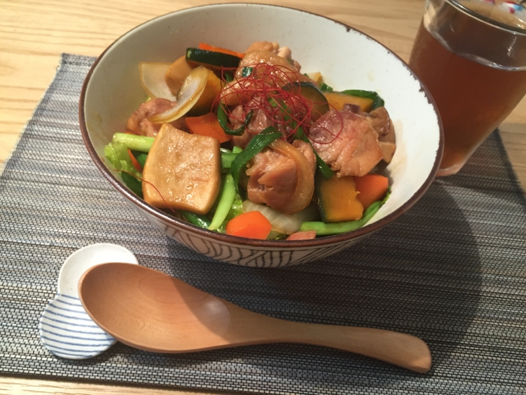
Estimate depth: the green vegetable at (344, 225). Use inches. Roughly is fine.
around 9 in
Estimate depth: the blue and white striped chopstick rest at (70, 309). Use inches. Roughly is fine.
around 9 in
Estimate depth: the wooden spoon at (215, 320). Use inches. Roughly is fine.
around 9 in
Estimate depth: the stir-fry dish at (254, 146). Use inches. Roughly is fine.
around 9 in
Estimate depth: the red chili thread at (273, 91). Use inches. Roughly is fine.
around 10 in
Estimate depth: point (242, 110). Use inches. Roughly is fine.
around 10 in
